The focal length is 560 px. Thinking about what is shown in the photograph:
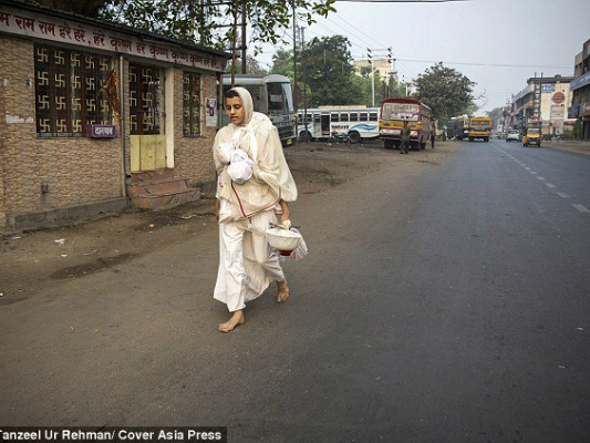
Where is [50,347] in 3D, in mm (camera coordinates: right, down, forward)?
(-1720, 884, 4007)

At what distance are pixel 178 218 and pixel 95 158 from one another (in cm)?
180

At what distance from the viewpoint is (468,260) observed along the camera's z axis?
6.27 metres

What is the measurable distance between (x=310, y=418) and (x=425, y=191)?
1132 centimetres

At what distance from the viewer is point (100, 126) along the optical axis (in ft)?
32.4

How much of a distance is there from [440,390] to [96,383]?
6.56ft

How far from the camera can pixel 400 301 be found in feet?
15.7

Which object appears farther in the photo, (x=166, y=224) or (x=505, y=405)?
(x=166, y=224)

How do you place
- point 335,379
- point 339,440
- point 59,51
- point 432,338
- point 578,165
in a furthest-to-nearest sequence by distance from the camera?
point 578,165 > point 59,51 > point 432,338 > point 335,379 > point 339,440

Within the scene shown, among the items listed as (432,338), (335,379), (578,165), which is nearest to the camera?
(335,379)

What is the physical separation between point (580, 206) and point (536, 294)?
6400mm

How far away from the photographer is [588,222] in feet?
28.5

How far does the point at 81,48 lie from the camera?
9.40 meters

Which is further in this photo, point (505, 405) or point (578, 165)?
point (578, 165)

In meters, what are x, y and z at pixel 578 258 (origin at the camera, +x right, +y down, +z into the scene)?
(3.20, 0.42, 6.28)

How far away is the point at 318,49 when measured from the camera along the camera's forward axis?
6061cm

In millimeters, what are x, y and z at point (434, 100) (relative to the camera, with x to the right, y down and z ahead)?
(17667, -15351, 70897)

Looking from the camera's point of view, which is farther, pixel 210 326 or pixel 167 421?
pixel 210 326

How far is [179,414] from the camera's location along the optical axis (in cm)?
296

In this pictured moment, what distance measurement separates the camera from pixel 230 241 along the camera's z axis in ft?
14.3

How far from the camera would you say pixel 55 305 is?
16.5 ft

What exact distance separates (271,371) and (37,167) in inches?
261

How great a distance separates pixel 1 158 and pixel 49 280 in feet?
10.2
